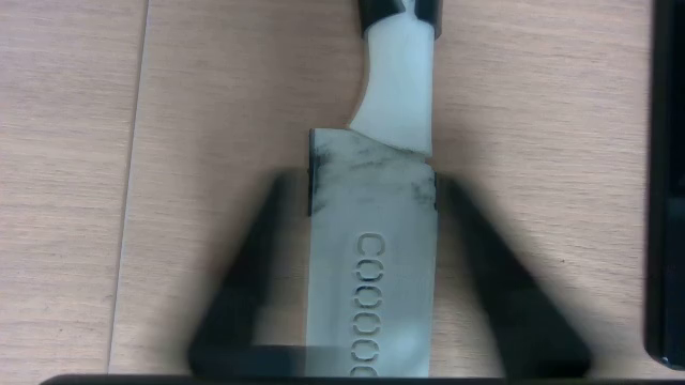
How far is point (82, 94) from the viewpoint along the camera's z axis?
0.450 ft

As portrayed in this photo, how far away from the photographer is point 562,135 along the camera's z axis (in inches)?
5.59

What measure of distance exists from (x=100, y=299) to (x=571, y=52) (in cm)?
21.3

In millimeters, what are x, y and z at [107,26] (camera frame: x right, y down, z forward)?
(-95, -68, 141)

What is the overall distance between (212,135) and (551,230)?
0.140m

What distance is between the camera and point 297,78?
141 millimetres

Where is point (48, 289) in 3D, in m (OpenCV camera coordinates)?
(-0.110, 0.036, 0.129)

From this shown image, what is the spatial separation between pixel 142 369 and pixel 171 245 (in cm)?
4.7

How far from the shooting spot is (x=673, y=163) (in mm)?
140

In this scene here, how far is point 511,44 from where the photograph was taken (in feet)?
0.475

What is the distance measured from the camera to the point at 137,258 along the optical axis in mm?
132

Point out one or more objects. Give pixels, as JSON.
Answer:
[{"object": "knife", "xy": [374, 246]}]

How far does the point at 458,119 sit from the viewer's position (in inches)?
5.54

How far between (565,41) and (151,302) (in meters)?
0.198

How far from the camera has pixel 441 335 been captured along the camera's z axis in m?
0.132
